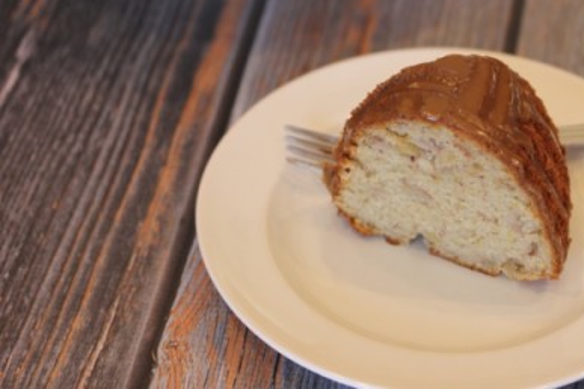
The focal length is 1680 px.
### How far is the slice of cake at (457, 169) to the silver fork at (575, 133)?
Roughly 71 millimetres

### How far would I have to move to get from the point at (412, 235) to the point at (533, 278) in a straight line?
Roughly 49 millimetres

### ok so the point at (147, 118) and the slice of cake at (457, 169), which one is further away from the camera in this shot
The point at (147, 118)

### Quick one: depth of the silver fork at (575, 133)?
Roughly 642 millimetres

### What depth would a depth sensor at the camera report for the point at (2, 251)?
Roughly 637 millimetres

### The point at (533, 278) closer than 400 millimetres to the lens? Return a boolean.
False

